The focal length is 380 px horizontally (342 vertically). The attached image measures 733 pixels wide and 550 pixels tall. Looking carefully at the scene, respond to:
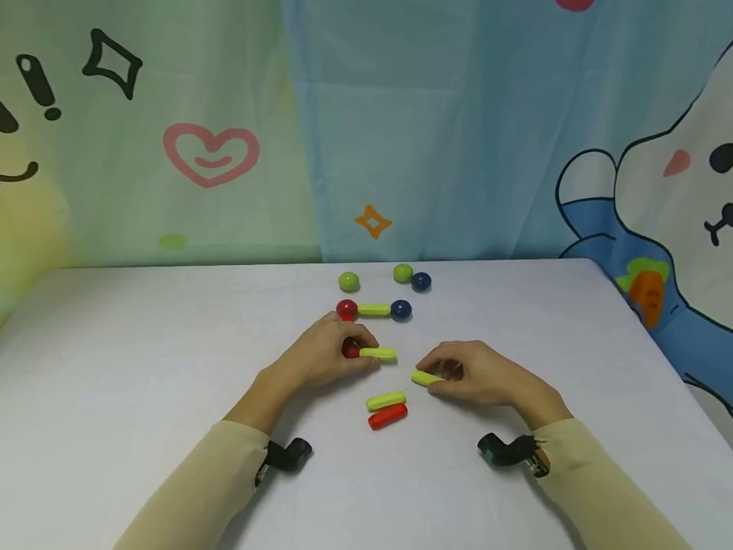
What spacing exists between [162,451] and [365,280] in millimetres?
393

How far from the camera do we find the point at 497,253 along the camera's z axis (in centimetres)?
72.7

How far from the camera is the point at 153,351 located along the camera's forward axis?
1.784 feet

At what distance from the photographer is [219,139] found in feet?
1.657

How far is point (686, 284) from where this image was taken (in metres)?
0.545

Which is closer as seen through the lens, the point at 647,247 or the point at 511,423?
the point at 511,423

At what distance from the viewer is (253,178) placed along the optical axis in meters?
0.573

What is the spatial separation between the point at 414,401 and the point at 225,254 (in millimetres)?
422

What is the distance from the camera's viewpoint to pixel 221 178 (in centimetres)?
56.5

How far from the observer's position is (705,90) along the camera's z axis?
1.518 ft

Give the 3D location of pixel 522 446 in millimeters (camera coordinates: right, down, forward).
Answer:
(172, 211, 415)

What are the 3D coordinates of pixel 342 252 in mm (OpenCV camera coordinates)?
(-43, -46, 686)

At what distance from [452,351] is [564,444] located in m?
0.157

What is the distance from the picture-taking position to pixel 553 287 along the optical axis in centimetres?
65.4

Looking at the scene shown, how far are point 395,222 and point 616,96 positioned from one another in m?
0.344

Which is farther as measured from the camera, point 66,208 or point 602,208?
point 602,208

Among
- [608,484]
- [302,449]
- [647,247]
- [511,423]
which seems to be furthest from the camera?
[647,247]

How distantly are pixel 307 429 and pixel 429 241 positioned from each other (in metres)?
0.391

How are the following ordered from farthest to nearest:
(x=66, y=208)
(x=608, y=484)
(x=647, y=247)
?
1. (x=647, y=247)
2. (x=66, y=208)
3. (x=608, y=484)

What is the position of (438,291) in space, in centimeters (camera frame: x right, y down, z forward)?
(12.3, 3.0, 64.3)

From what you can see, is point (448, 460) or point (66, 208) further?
point (66, 208)

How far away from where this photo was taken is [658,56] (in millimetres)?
431

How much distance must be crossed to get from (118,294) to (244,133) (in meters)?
0.355
